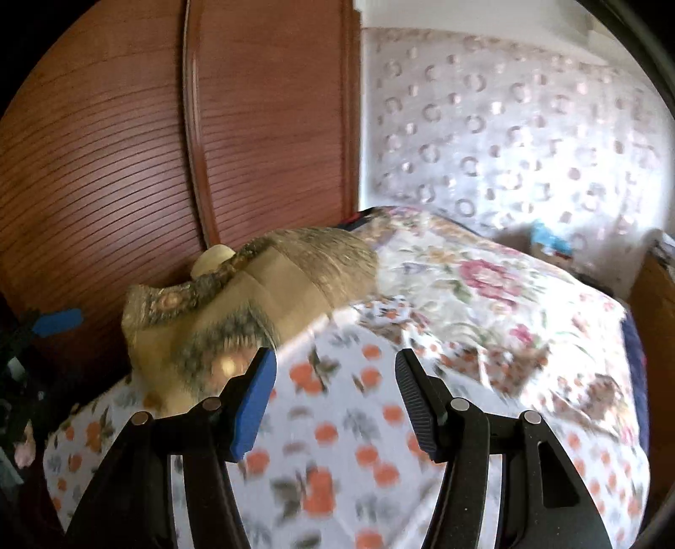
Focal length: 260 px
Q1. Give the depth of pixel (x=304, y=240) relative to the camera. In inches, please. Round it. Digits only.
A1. 14

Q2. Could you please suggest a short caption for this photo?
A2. Gripper facing a bed with patterned covers and a tan cloth bundle.

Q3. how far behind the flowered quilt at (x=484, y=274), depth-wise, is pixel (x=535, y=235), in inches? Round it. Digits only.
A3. 17

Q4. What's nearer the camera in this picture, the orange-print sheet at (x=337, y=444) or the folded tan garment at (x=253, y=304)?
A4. orange-print sheet

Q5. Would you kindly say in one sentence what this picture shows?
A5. The picture shows a robot-style gripper's two black fingers in front of a bed with patterned covers and a bundle of tan patterned fabric.

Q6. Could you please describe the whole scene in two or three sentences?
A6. A bed is covered with a white sheet printed with orange shapes and grey leaves, and a floral cover with pink flowers lies towards the back. A bundle of tan fabric with dark, ornate patterning rests on the left side, in front of brown ribbed wooden panels. Two black gripper fingers reach in from the bottom, and the pale wall behind is decorated with rings and dots.

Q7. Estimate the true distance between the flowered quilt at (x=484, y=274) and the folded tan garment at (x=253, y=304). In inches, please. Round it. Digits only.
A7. 35

